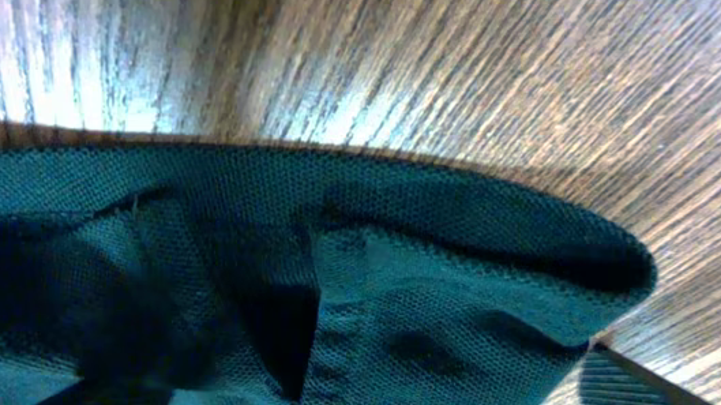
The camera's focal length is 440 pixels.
Compute the x-y correction (end-effector frame, no approach) needed to point the gripper at the dark green garment near (364, 300).
Answer:
left: 4 millimeters, up: 22 millimeters
Camera distance of the dark green garment near (364, 300)?
Answer:
80 millimeters
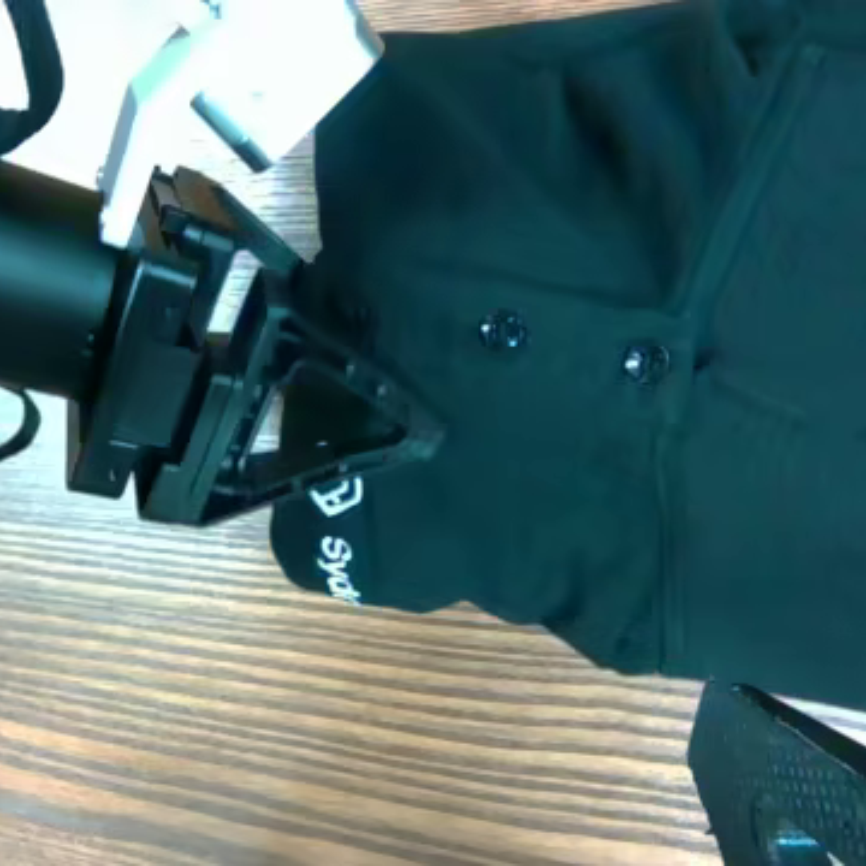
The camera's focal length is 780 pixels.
Compute the x-y correction (end-effector frame, no approach) needed to point the gripper at the dark green garment near (706, 184).
Answer:
right: 117 millimeters, up: 40 millimeters
Camera distance of the dark green garment near (706, 184)?
Answer:
248 millimeters
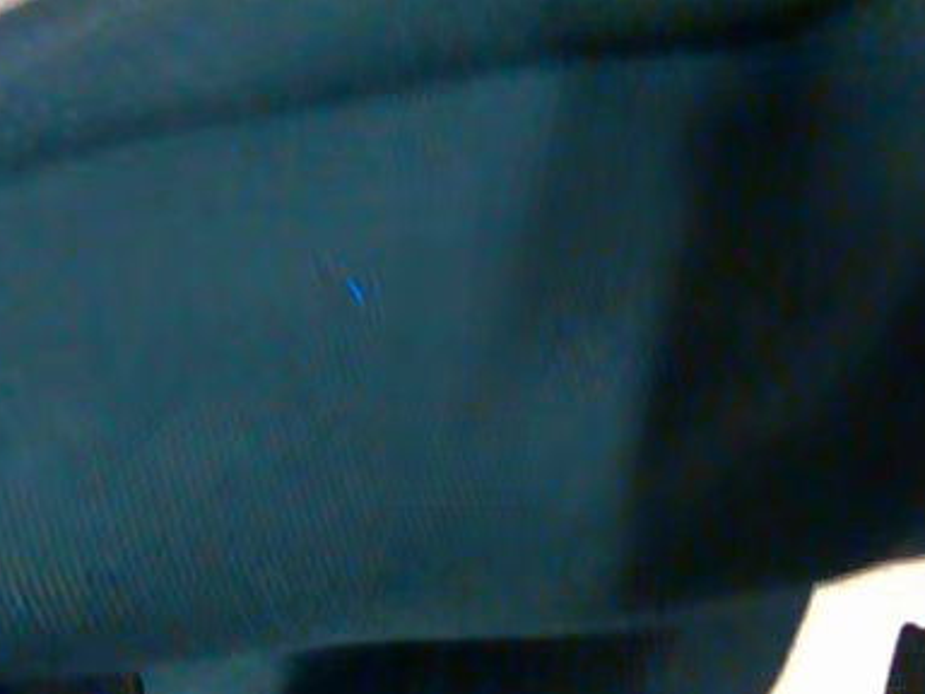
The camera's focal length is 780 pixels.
Compute the x-y correction (end-effector frame, no approach) needed to point the gripper at the dark green garment near (902, 314).
Answer:
right: 55 millimeters, up: 31 millimeters
Camera distance of the dark green garment near (902, 314)?
Answer:
116 millimeters
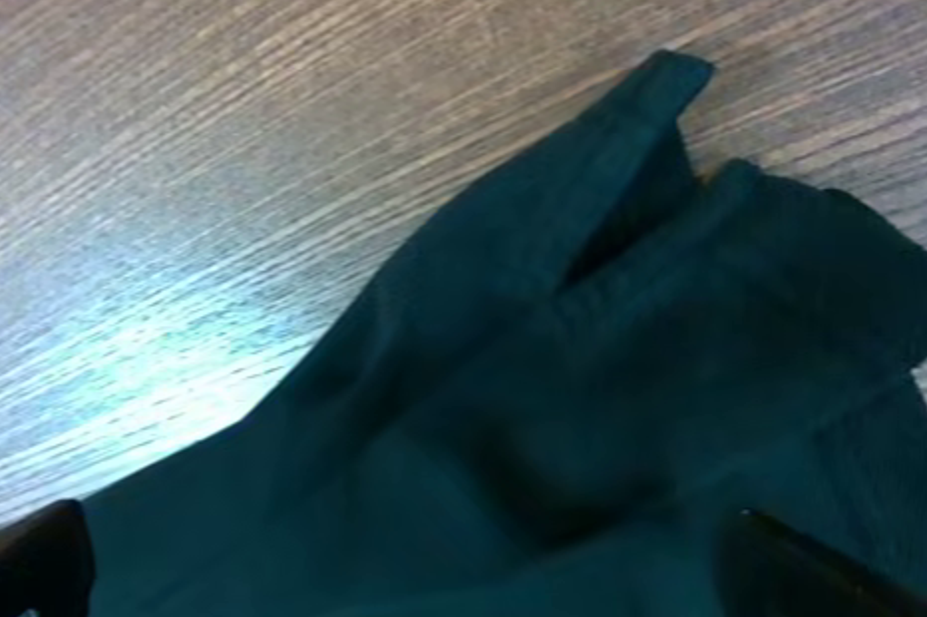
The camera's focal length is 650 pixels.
Compute the x-y correction (end-effector frame, no approach) needed to point the gripper at the dark green garment near (609, 369).
Answer:
right: 41 millimeters, up: 1 millimeter
Camera distance of the dark green garment near (609, 369)?
Answer:
136 millimeters
